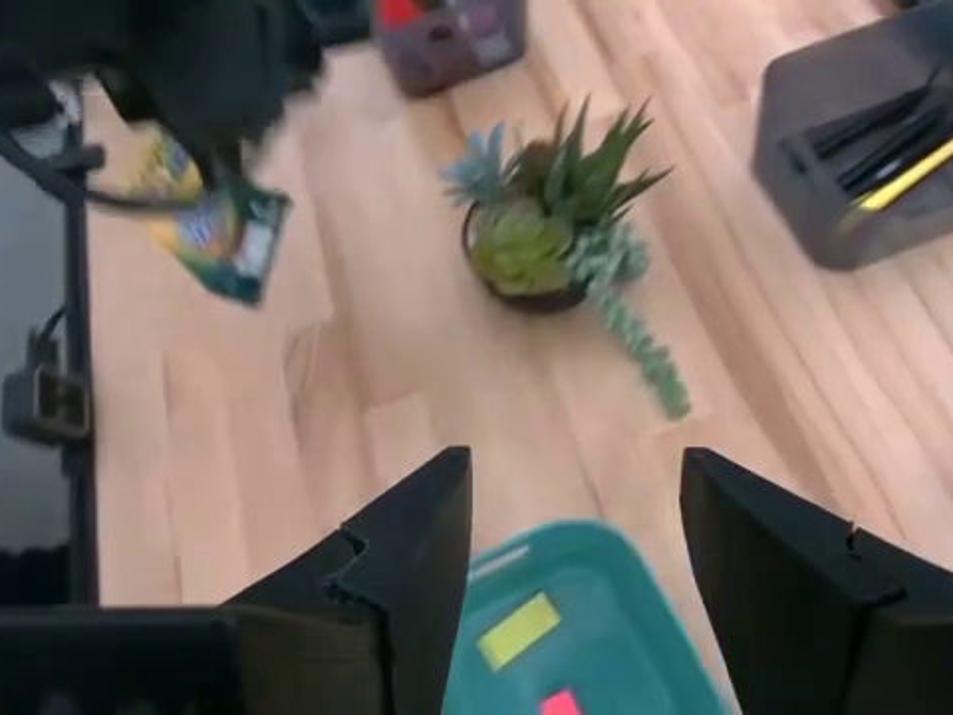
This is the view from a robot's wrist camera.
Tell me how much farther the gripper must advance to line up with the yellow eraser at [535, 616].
The yellow eraser at [535, 616]: 20.8 cm.

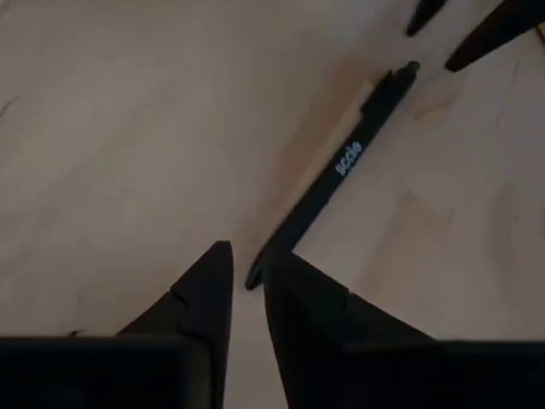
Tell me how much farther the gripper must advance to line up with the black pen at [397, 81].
The black pen at [397, 81]: 10.9 cm.

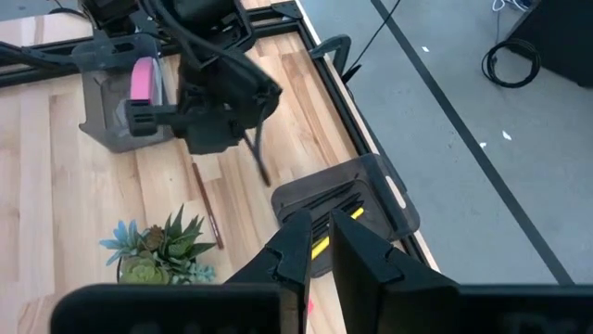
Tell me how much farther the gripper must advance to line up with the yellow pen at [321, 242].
The yellow pen at [321, 242]: 31.6 cm.

